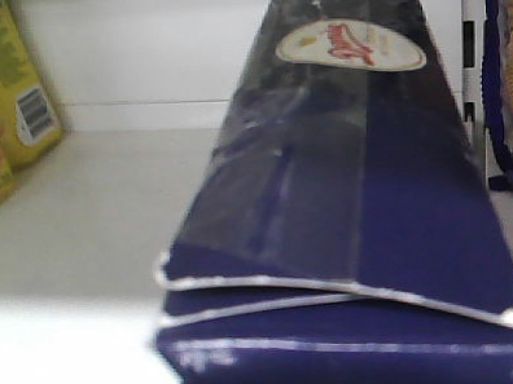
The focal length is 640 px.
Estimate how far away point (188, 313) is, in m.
0.065
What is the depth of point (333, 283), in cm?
6.4
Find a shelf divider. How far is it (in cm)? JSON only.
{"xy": [469, 44], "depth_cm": 36.3}
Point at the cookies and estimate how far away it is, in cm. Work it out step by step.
Location: (346, 211)
Endpoints: (161, 322), (489, 197)
Apparent span = √((489 − 161)² + (322 − 197)²) = 351 px
Actual span ≈ 4.2 cm
Distance = focal length × actual span ÷ apparent span = 640 × 4.2 ÷ 351 = 7.7 cm
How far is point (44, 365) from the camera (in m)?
0.239
